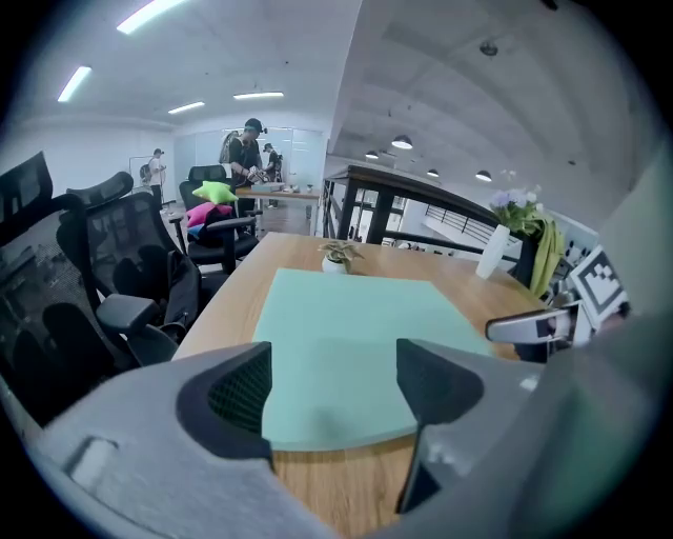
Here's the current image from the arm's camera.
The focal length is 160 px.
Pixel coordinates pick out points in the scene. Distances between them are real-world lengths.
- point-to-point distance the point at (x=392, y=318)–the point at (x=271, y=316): 16.1 cm
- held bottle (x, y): held bottle not visible
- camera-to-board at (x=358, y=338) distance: 17.3 cm
